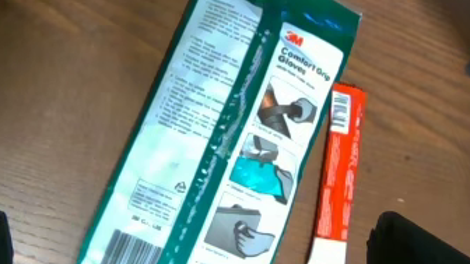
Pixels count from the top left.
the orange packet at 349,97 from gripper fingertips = 0.309 m
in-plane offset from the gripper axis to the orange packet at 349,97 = 0.134 m right, 0.108 m down
